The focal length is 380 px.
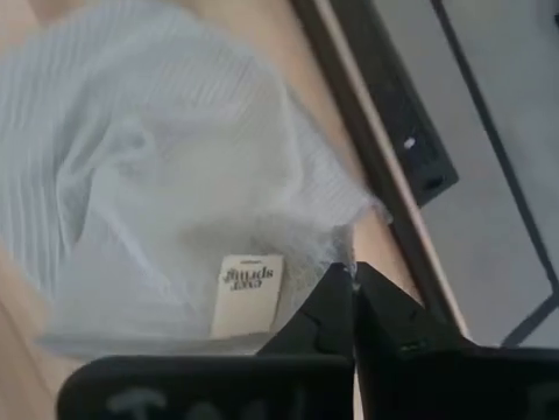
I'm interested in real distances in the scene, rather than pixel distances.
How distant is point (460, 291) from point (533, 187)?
28.44 inches

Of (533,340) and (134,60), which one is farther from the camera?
(533,340)

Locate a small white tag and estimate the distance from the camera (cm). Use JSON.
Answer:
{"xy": [247, 291], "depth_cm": 33.1}

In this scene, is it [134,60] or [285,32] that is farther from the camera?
[285,32]

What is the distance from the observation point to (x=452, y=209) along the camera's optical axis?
61.45 inches

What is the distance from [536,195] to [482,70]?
2.184 feet

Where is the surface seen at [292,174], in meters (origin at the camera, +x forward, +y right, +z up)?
(0.367, 0.014, 0.034)

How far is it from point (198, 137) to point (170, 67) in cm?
6.6

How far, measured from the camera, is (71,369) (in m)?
0.281

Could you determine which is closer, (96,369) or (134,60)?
(96,369)

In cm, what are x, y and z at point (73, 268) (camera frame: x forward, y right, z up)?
(29.0, -15.2, -4.4)

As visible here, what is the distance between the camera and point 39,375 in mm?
273

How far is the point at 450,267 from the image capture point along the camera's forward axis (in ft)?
4.961

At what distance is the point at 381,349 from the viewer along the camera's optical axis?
0.069 m

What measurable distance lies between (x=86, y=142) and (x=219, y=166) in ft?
0.343

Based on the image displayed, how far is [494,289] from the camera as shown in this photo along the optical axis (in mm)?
1584

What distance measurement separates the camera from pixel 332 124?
0.392 meters

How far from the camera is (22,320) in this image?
0.275 meters
